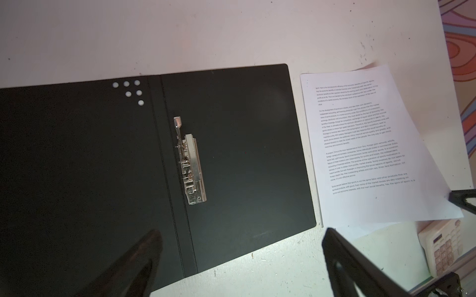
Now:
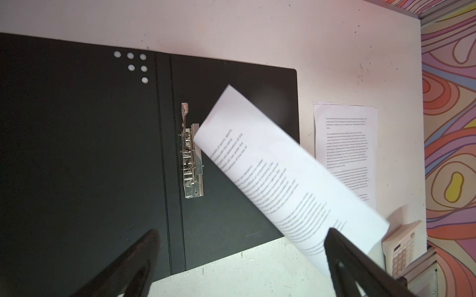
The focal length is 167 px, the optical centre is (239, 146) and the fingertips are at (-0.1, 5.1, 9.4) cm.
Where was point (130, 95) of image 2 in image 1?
[129, 118]
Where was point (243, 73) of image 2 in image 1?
[232, 78]
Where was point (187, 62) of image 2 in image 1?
[177, 79]
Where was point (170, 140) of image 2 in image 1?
[169, 152]
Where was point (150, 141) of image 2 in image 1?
[151, 156]
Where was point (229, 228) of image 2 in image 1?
[236, 229]
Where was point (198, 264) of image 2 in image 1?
[209, 266]
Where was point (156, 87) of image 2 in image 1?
[152, 107]
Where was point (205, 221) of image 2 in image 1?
[211, 224]
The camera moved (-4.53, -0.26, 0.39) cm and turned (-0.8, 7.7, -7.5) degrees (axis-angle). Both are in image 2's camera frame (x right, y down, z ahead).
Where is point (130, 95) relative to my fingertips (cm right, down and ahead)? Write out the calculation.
Match in image 1: (129, 118)
Lens distortion: small
Without the rotation = (129, 118) rotated by (0.8, -7.7, 7.5) degrees = (99, 95)
Disparity in x = 99 - 130 = -31 px
Pixels from centre = 99 - 239 = -140 px
Depth = (focal length · move right - pixels from centre · move ahead) / disparity = (167 · (-4.53) - (-140) · 0.39) / (-31) = (-756.51 - (-54.6)) / (-31) = -701.91 / (-31) = 22.6 cm
Right of the camera ≈ -14.8 cm
Down from the camera ≈ -6.5 cm
From the fingertips = (right, down, depth) - fingertips = (-14.8, -6.5, 22.6) - (-0.1, 5.1, 9.4) = (-14.7, -11.6, 13.2) cm
Between the fingers? no
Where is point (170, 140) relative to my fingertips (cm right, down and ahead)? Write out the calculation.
Match in image 1: (169, 152)
Lens distortion: small
Without the rotation = (169, 152) rotated by (0.8, -7.7, 7.5) degrees = (141, 139)
Disparity in x = 141 - 170 = -29 px
Pixels from centre = 141 - 239 = -98 px
Depth = (focal length · move right - pixels from centre · move ahead) / disparity = (167 · (-4.53) - (-98) · 0.39) / (-29) = (-756.51 - (-38.22)) / (-29) = -718.29 / (-29) = 24.8 cm
Right of the camera = (x - centre x) · depth / focal length = (170 - 239) · 24.8 / 167 = -10.2 cm
Down from the camera = (y - centre y) · depth / focal length = (140 - 146) · 24.8 / 167 = -0.9 cm
From the fingertips = (right, down, depth) - fingertips = (-10.2, -0.9, 24.8) - (-0.1, 5.1, 9.4) = (-10.1, -6.0, 15.4) cm
Between the fingers? no
